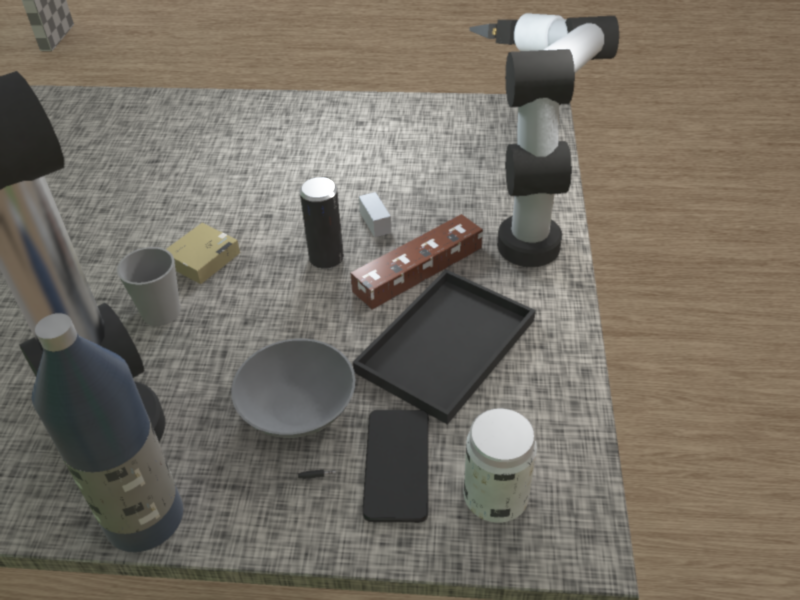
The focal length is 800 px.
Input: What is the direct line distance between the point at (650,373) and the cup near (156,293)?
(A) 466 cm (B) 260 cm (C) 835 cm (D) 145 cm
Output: D
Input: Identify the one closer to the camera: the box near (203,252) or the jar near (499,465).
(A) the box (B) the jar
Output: B
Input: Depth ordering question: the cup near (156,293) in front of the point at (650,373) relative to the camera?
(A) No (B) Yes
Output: B
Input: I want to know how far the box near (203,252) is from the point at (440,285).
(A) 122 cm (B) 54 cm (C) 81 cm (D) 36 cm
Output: D
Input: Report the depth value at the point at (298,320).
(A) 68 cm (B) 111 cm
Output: B
